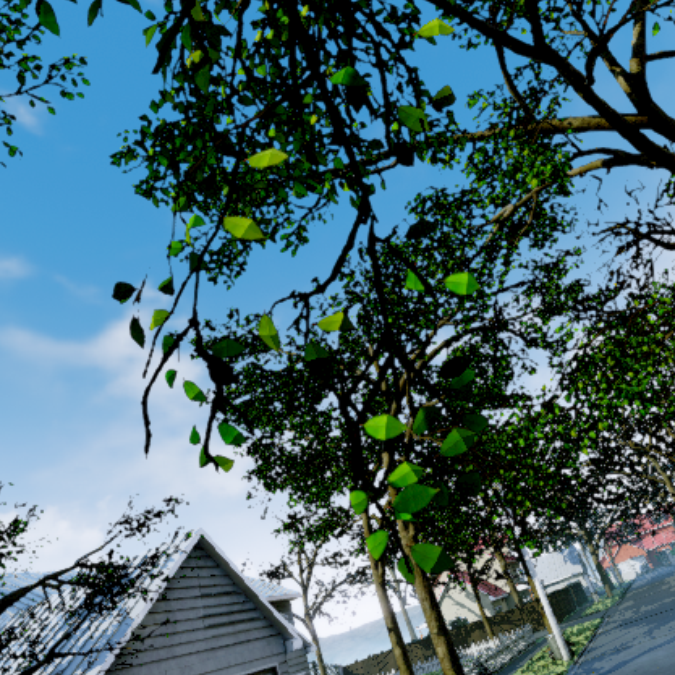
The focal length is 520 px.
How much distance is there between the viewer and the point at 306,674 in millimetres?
22317

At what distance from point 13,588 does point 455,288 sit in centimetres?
2475

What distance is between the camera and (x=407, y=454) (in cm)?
1394

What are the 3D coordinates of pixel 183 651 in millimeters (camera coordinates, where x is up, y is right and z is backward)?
(-7387, -3499, -12253)

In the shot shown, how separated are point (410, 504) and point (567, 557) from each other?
75.4m

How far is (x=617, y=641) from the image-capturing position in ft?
64.4

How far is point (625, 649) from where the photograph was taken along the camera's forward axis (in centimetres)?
1713

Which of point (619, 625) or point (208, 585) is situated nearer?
point (208, 585)

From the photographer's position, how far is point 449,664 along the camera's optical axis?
13.0m

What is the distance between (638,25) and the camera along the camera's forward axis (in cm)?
943

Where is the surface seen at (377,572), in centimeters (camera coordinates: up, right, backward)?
(-1023, 188, -2183)

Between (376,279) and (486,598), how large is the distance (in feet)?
171

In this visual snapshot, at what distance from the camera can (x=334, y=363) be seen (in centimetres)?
1662

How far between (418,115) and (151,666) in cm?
1312

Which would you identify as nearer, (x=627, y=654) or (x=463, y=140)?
(x=463, y=140)

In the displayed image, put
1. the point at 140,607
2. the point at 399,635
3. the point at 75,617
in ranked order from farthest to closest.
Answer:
the point at 399,635
the point at 75,617
the point at 140,607

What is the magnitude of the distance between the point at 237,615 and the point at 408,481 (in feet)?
48.6

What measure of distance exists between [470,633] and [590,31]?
45723 millimetres

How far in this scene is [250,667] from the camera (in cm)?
1352

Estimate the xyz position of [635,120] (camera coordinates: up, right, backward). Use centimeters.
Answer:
(405, 563, -932)

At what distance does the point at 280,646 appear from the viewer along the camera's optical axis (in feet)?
48.5

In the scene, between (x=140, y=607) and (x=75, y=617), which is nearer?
(x=140, y=607)

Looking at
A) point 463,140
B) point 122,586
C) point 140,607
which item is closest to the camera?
point 463,140
